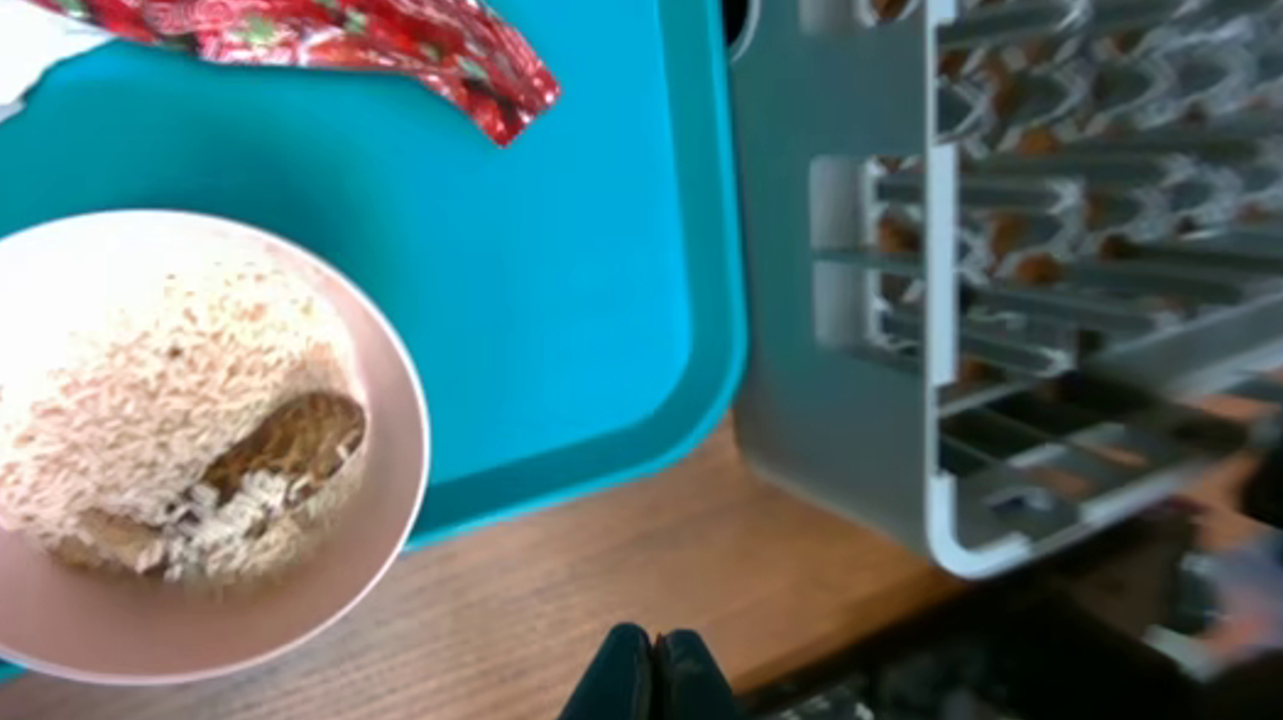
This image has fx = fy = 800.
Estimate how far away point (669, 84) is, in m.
0.274
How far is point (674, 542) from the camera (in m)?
0.327
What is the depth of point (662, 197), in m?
0.284
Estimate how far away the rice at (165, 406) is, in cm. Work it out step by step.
True size ≈ 8.9 cm
Endpoints: (130, 264), (210, 585)
Size in the image = √((210 - 130)² + (585 - 264)²) = 331 px
Depth = focal length × true size / size in the image = 800 × 8.9 / 331 = 21.5 cm
